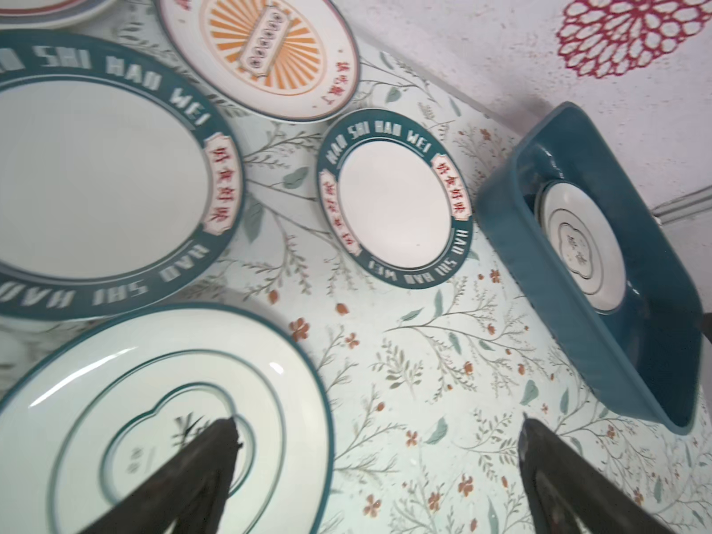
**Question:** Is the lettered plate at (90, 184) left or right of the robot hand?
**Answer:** left

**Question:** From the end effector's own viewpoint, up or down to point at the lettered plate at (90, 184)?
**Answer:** up

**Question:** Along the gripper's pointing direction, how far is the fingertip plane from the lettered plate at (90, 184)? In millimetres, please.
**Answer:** 140

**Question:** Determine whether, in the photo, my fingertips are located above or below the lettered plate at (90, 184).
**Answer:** below

